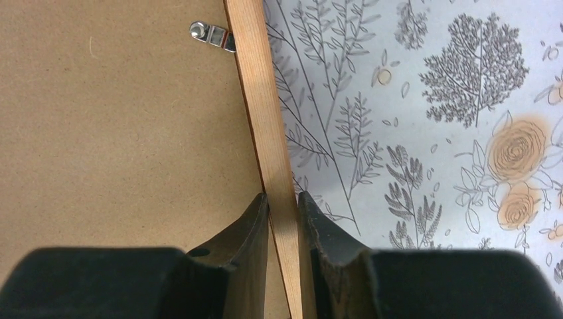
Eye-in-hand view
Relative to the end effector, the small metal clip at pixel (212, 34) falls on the left.
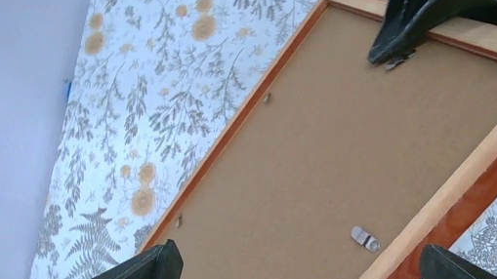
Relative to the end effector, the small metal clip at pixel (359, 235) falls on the right.
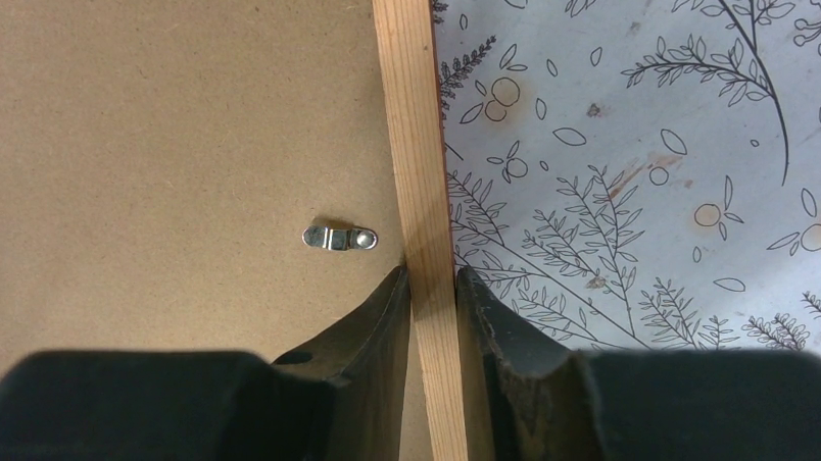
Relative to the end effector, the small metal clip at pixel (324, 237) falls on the left.
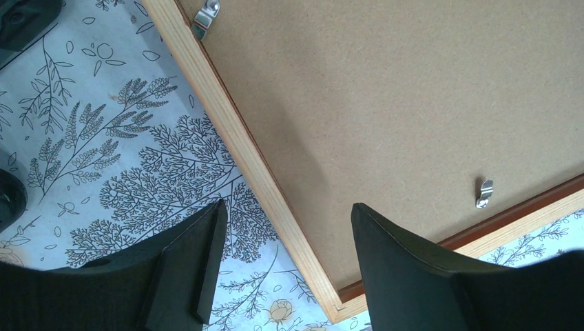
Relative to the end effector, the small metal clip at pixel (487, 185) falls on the right.
